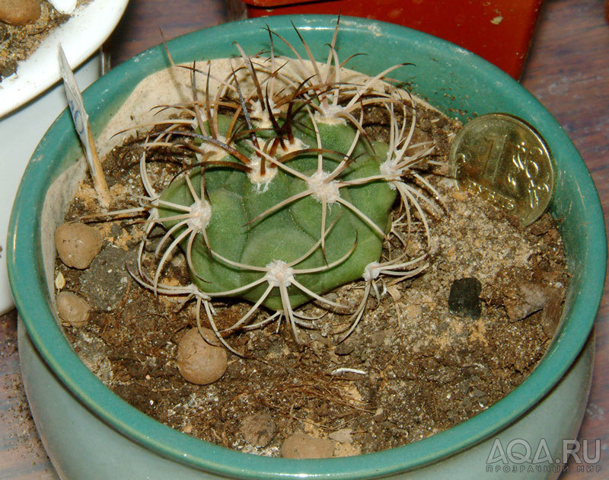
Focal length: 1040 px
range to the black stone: 217 millimetres
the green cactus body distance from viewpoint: 197 millimetres
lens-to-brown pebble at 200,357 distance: 205 millimetres
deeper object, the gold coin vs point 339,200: the gold coin
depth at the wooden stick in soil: 203 millimetres
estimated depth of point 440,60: 228 millimetres
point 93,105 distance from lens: 219 millimetres
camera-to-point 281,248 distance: 192 millimetres
